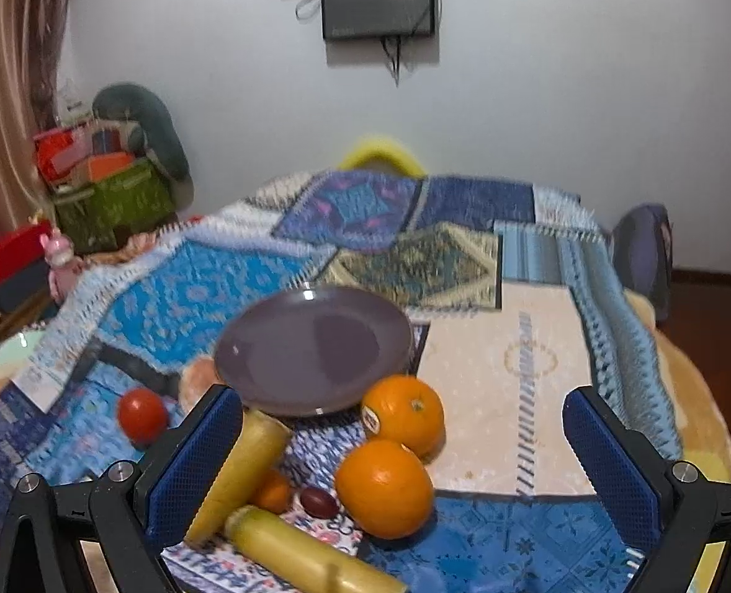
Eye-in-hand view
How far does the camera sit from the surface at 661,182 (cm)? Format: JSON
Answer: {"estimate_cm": 116.5}
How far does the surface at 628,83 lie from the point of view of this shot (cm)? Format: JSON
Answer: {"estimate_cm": 100.4}
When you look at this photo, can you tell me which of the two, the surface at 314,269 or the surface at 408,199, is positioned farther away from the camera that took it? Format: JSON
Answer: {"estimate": "surface at 408,199"}
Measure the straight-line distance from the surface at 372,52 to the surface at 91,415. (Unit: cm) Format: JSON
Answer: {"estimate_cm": 136.6}
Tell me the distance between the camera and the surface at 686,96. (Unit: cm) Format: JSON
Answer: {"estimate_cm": 94.1}
